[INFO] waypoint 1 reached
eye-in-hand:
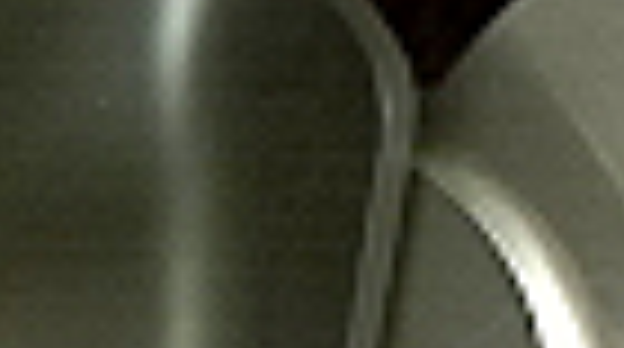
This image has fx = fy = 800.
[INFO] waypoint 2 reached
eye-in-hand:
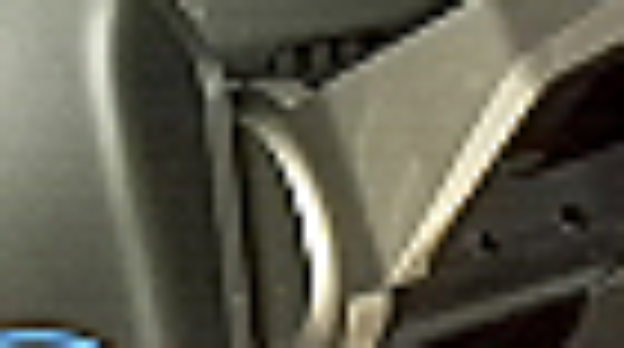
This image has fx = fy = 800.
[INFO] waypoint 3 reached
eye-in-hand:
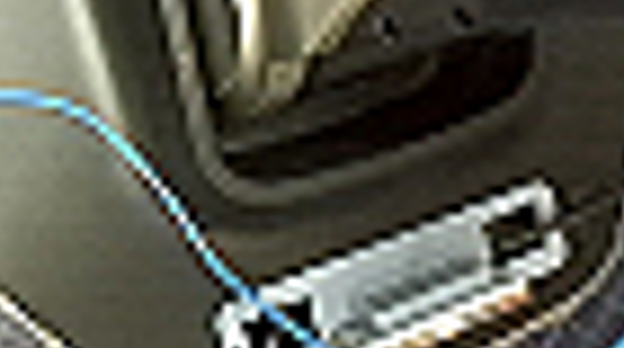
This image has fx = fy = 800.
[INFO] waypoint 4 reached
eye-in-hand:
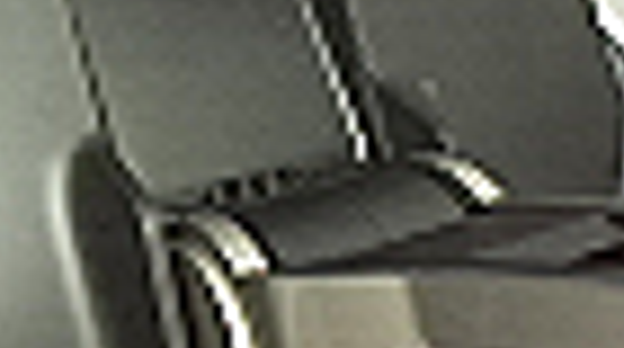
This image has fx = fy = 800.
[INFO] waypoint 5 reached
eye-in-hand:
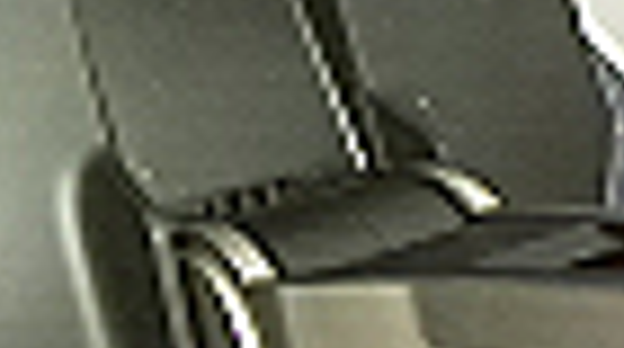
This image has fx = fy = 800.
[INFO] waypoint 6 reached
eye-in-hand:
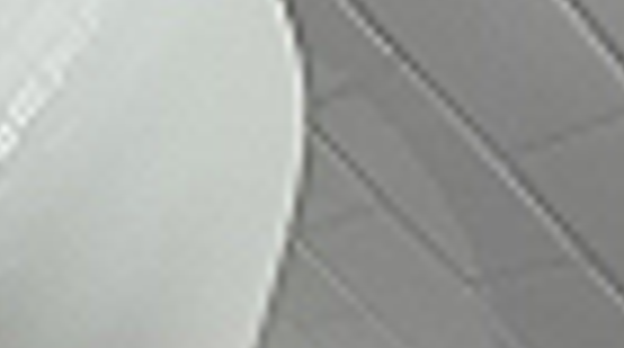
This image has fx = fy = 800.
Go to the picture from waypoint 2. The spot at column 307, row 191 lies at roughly 302mm from the camera.
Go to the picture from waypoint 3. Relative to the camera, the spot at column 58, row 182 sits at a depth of 363mm.
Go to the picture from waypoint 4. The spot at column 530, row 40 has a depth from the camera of 621mm.
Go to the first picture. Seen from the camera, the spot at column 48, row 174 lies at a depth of 174mm.
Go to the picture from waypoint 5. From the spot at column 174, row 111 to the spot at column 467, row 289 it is 281mm.
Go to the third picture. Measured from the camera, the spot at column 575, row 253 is 512mm away.
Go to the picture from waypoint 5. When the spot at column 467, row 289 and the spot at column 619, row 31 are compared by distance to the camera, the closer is the spot at column 467, row 289.
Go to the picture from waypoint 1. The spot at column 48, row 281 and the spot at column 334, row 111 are 77mm apart.
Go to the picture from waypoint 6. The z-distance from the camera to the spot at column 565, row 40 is 362mm.
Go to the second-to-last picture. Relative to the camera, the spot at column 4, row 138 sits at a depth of 418mm.
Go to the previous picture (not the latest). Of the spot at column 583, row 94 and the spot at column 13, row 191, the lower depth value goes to the spot at column 13, row 191.
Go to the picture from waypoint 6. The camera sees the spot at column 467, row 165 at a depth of 431mm.
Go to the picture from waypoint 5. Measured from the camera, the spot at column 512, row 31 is 641mm away.
